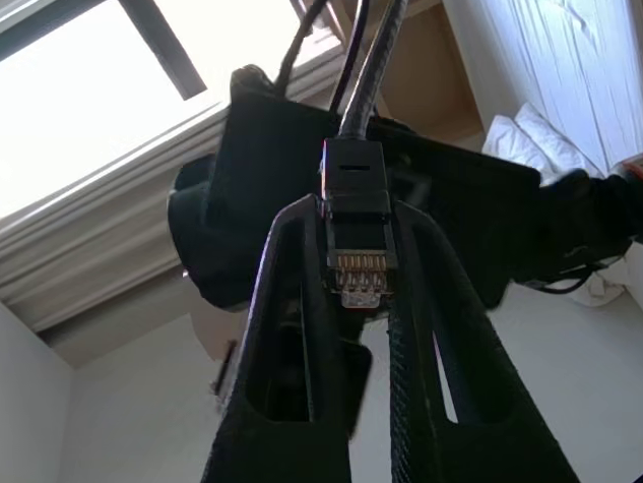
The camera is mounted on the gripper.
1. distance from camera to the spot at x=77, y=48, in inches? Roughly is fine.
~94 inches
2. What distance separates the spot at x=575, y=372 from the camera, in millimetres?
~2025 millimetres
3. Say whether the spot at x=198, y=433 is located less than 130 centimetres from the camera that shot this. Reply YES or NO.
NO
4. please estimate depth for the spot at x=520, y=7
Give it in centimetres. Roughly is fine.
~174 centimetres
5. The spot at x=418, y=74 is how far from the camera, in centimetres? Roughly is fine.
~265 centimetres
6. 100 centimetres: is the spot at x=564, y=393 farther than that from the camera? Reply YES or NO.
YES
